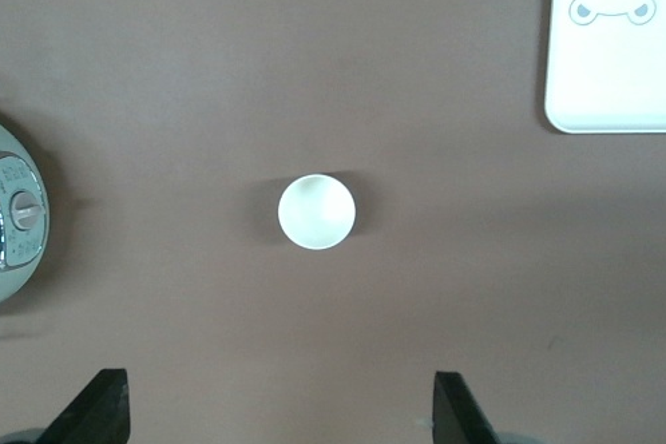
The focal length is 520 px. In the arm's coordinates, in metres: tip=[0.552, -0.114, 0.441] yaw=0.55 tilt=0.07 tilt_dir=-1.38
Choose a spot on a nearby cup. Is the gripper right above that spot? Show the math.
Nearby cup: at (316, 213)
Going straight down, the gripper lands at: (311, 211)
Error right in the image ≈ 0.005 m
Error up in the image ≈ -0.002 m
Image right, in the arm's axes = (cos(yaw), sin(yaw)) = (cos(0.55), sin(0.55)) = (0.853, 0.523)
Image up, in the arm's axes = (-sin(yaw), cos(yaw)) = (-0.523, 0.853)
Move = error right × image right + error up × image up = 0.005 × (0.853, 0.523) + (-0.002) × (-0.523, 0.853) = (0.005, 0.001) m
Goal = tip + move = (0.552, -0.114) + (0.005, 0.001) = (0.557, -0.113) m
Length of the move = √(0.005² + 0.001²) = 0.005 m
Lined up (within 0.02 m)? 0.005 < 0.02, so yes
